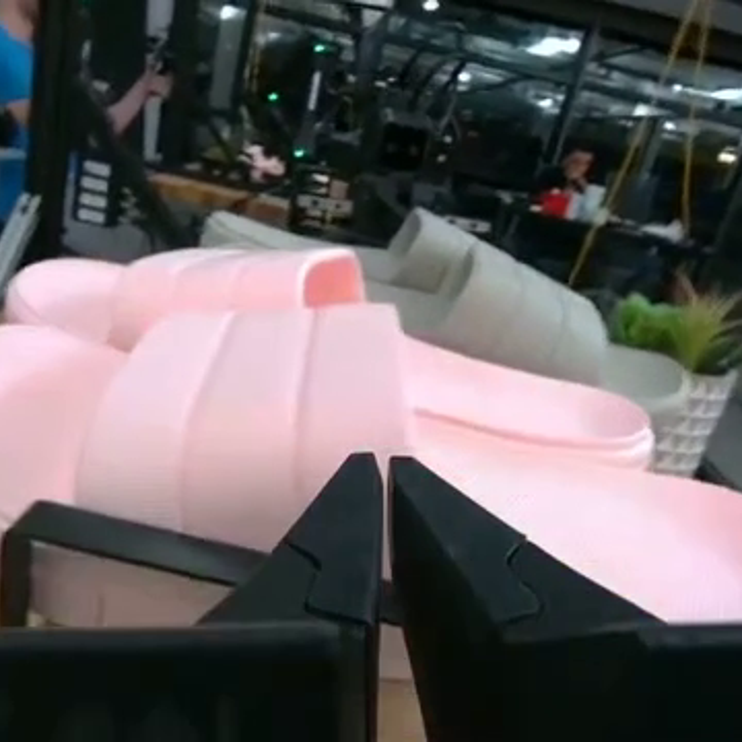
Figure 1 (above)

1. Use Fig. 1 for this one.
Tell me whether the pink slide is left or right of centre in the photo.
right
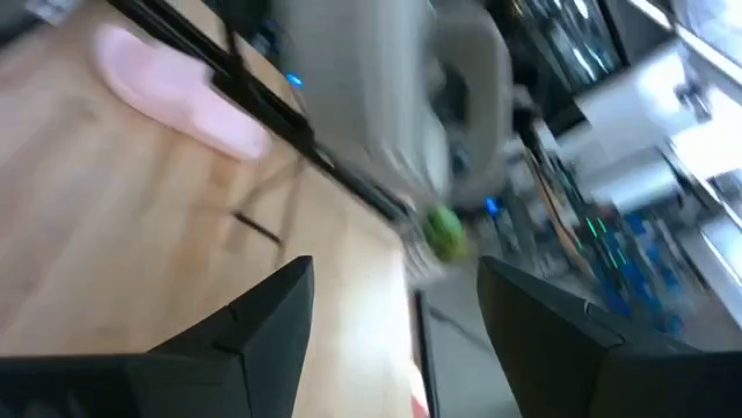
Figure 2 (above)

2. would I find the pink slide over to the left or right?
left
